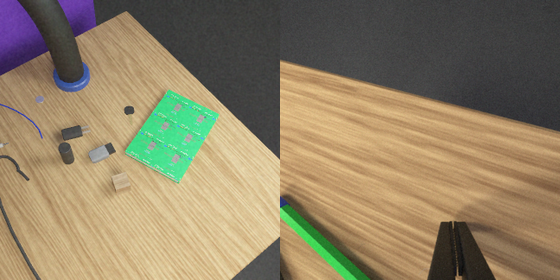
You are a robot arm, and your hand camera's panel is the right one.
What is the full left/right, up/down, forward/back move of the jaws toward the pencil? A rough figure will do.

8 centimetres to the left, 2 centimetres down and 1 centimetre forward

